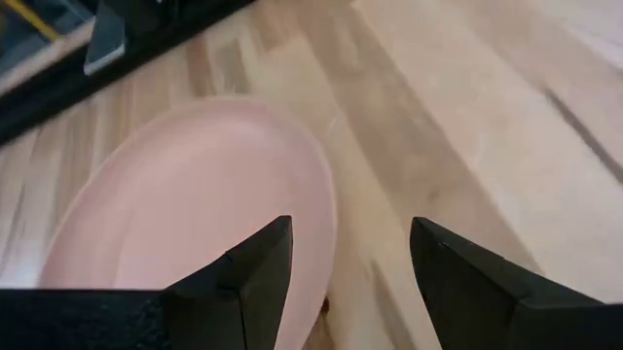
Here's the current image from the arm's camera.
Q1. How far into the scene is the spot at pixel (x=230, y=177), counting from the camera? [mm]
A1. about 230 mm

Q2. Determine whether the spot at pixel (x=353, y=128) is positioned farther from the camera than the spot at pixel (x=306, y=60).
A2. no

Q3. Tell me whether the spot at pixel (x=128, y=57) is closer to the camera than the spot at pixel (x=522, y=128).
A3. no

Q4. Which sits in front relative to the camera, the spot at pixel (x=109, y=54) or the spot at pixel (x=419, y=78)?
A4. the spot at pixel (x=419, y=78)

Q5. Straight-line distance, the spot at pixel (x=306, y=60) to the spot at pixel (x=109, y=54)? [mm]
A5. about 229 mm

